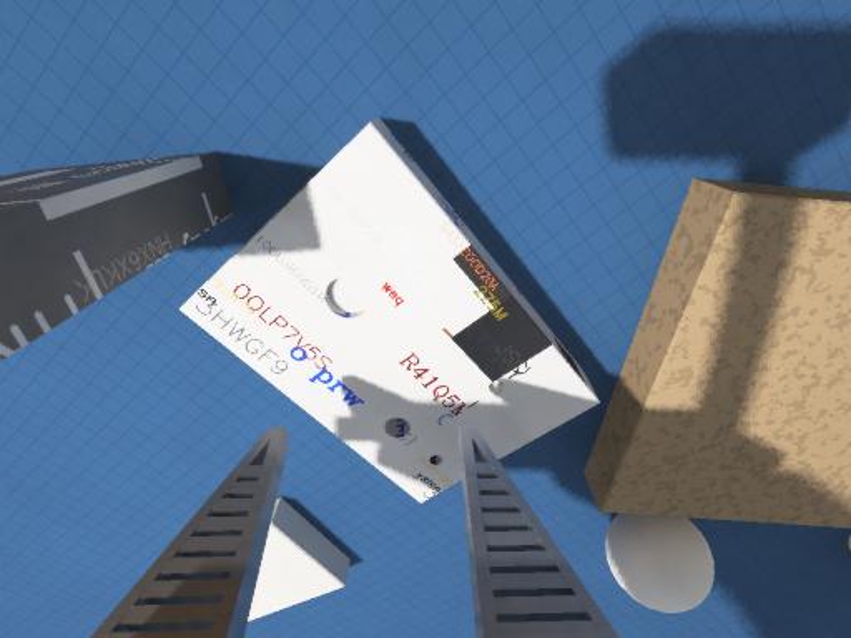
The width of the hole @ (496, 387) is 0.5 centimetres.
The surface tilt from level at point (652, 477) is 0°.
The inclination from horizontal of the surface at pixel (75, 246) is 90°.
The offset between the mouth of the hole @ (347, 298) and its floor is 0.4 centimetres.
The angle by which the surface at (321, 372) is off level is 0°.
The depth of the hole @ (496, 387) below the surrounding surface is 0.4 centimetres.
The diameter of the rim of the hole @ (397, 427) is 1.0 centimetres.
